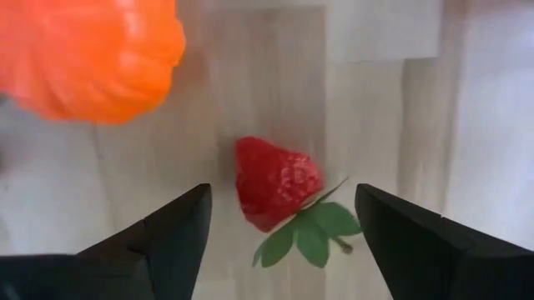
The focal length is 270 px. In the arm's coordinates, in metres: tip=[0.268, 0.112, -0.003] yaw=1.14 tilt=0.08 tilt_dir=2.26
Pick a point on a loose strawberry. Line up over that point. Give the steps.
Loose strawberry: pixel (275, 183)
Spot straight below the gripper: (292, 195)
Error right in the picture ≈ -0.008 m
Error up in the picture ≈ 0.014 m
Picture right, in the arm's axes = (cos(yaw), sin(yaw)) = (cos(1.14), sin(1.14)) = (0.418, 0.909)
Picture up, in the arm's axes = (-sin(yaw), cos(yaw)) = (-0.909, 0.418)
Move = error right * picture right + error up * picture up = -0.008 * (0.418, 0.909) + 0.014 * (-0.909, 0.418) = (-0.016, -0.001) m
Goal = tip + move = (0.268, 0.112) + (-0.016, -0.001) = (0.252, 0.111) m
Distance to move = sqrt((-0.016)^2 + (-0.001)^2) = 0.016 m
Lined up to begin with (within 0.02 m)? 0.016 < 0.02, so yes
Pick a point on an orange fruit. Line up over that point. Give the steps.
Orange fruit: pixel (88, 55)
Spot straight below the gripper: (292, 195)
Error right in the picture ≈ -0.053 m
Error up in the picture ≈ 0.051 m
Picture right, in the arm's axes = (cos(yaw), sin(yaw)) = (cos(1.14), sin(1.14)) = (0.418, 0.909)
Picture up, in the arm's axes = (-sin(yaw), cos(yaw)) = (-0.909, 0.418)
Move = error right * picture right + error up * picture up = -0.053 * (0.418, 0.909) + 0.051 * (-0.909, 0.418) = (-0.069, -0.027) m
Goal = tip + move = (0.268, 0.112) + (-0.069, -0.027) = (0.199, 0.085) m
Distance to move = sqrt((-0.069)^2 + (-0.027)^2) = 0.074 m
Lined up to begin with (within 0.02 m)? 0.074 >= 0.02, so no
